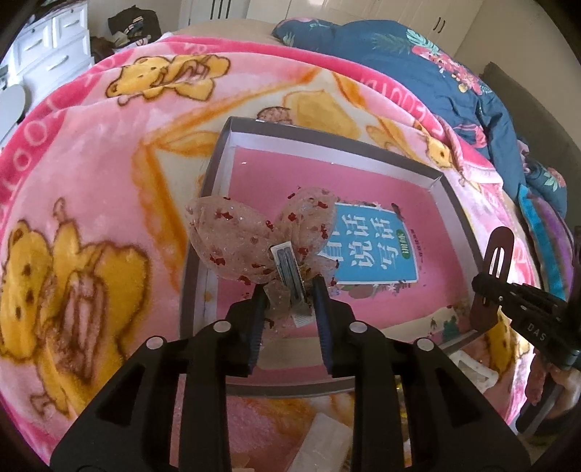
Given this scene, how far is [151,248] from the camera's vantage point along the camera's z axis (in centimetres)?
15.0

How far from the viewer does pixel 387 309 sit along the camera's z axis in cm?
17.5

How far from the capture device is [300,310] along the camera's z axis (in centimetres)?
11.5

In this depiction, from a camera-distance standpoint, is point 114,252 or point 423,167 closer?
point 114,252

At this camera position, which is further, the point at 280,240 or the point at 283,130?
the point at 283,130

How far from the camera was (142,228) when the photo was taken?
15.4cm

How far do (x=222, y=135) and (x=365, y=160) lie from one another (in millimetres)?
169

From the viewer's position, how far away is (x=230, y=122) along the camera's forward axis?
0.199 metres

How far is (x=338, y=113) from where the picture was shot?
33.0 cm

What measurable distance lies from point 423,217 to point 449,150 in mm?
258

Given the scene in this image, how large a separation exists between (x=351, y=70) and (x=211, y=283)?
47.9 cm

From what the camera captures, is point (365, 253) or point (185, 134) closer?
point (365, 253)

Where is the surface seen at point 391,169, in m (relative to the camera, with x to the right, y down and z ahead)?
(0.134, -0.082, 0.266)

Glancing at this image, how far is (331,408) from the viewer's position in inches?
4.85

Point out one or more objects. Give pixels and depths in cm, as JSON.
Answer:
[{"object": "box", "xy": [457, 203], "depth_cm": 24.7}]

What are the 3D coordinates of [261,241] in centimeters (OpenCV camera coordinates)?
(-1.5, 0.6, 11.7)

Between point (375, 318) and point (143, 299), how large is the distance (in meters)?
0.183

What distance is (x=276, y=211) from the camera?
0.647 ft
